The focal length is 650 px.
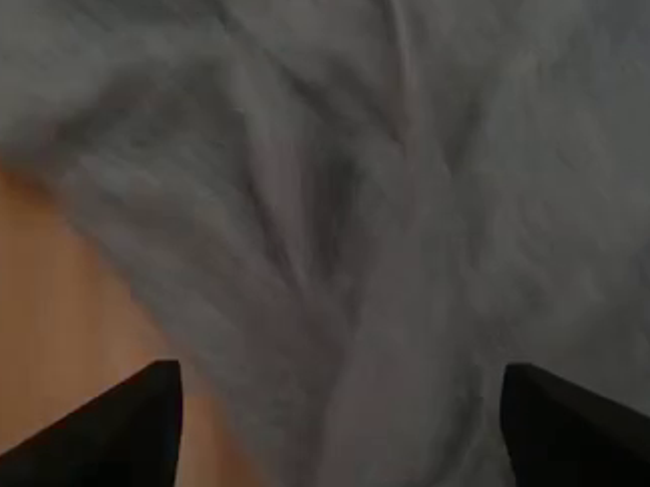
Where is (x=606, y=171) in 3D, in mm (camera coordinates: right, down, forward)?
(62, -16, 147)

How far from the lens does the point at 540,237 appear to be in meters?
0.145

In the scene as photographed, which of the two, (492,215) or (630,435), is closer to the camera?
(630,435)

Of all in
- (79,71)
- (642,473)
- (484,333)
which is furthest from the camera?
(79,71)

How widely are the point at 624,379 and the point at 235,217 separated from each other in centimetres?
9.5

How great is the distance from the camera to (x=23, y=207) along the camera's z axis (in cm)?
17.2

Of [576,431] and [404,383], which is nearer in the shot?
[576,431]

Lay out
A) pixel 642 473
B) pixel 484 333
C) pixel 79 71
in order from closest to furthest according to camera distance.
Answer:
pixel 642 473, pixel 484 333, pixel 79 71

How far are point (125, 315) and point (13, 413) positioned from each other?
0.129 ft

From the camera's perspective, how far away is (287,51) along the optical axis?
167 mm

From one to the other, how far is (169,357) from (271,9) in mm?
93

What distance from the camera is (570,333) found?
5.54 inches

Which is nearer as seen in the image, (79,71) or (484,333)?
(484,333)

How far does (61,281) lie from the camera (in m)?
0.165

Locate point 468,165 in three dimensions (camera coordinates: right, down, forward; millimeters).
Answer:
(33, -18, 153)

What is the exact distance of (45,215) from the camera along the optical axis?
170mm

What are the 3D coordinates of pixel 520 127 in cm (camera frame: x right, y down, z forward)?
(4.5, -2.7, 15.3)

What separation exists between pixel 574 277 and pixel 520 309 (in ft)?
0.043

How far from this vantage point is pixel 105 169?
169mm

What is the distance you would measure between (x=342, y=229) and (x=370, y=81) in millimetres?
37

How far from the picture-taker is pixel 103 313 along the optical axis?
0.161 meters

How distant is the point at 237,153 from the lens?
164 mm

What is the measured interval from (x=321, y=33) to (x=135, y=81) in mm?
51
